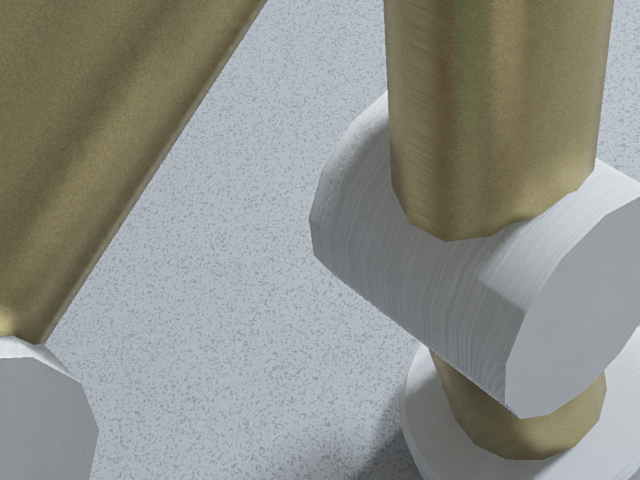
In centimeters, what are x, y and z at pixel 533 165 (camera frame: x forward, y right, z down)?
(39.7, 7.4, -2.6)

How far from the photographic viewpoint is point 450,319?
16.93 inches

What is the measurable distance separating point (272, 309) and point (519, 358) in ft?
0.95

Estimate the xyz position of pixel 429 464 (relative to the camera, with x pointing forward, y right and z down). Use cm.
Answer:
(56.8, 5.4, 11.1)

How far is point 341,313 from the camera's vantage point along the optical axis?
2.218 ft

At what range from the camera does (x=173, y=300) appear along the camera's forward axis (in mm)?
715

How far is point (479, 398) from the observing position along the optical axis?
51.3cm

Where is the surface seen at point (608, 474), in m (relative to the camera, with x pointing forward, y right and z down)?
(0.541, 0.136, 0.110)

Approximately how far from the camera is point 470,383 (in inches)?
19.88

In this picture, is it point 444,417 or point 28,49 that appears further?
point 444,417

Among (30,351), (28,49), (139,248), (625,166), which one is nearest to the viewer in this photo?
(28,49)

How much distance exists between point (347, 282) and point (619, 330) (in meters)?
0.11

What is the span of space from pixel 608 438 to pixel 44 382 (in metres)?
0.32

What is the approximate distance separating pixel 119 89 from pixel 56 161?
0.079ft

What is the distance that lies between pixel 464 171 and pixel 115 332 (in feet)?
1.21

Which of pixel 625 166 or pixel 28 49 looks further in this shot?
pixel 625 166

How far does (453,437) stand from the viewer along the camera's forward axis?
0.57 metres

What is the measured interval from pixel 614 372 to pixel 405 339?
129 mm

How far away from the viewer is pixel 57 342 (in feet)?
2.36

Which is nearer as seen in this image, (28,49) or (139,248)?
(28,49)

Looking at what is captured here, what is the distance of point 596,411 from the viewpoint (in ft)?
1.80

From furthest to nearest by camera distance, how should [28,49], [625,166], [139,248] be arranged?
[139,248] → [625,166] → [28,49]

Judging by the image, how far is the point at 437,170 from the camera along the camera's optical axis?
407mm
